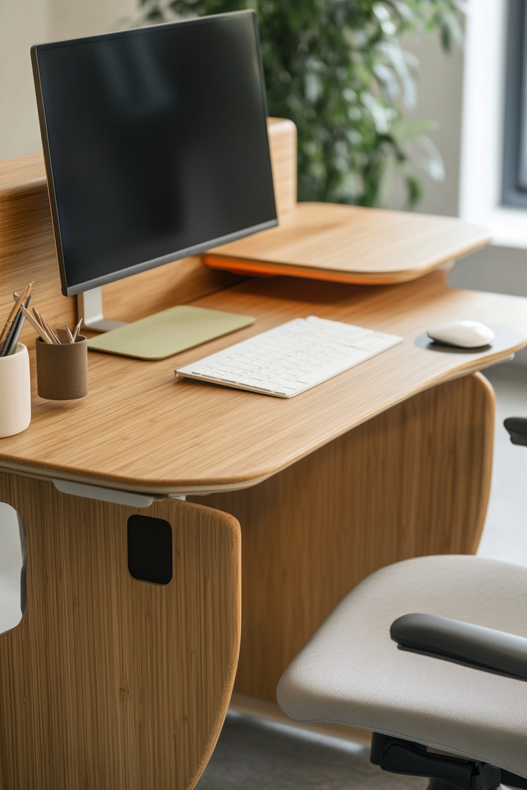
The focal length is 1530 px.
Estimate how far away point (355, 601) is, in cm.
214.3
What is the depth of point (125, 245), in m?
2.289
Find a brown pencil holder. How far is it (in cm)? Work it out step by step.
Location: (62, 368)
Endpoints: (61, 399), (63, 330)
Span in the image = sqrt((63 - 61)**2 + (399 - 330)**2) = 69 px
Physical span ~ 9.8 cm
Distance = focal length * physical span / span in the image = 1530 * 9.8 / 69 = 217.3 cm
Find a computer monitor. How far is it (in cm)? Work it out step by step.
Location: (152, 145)
Endpoints: (79, 292), (216, 15)
Span in the image = sqrt((216 - 79)**2 + (292 - 15)**2) = 309 px
Physical span ~ 47.1 cm
Distance = focal length * physical span / span in the image = 1530 * 47.1 / 309 = 233.2 cm
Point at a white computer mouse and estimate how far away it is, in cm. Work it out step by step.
Location: (462, 333)
Endpoints: (427, 332), (495, 335)
Span in the image = sqrt((495 - 427)**2 + (335 - 332)**2) = 68 px
Physical span ~ 10.5 cm
Distance = focal length * physical span / span in the image = 1530 * 10.5 / 68 = 236.2 cm
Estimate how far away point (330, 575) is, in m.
2.741
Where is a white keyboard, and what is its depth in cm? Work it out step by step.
Location: (290, 356)
Endpoints: (176, 375), (400, 337)
Span in the image = sqrt((400 - 176)**2 + (375 - 337)**2) = 227 px
Physical span ~ 34.1 cm
Distance = focal length * physical span / span in the image = 1530 * 34.1 / 227 = 229.8 cm
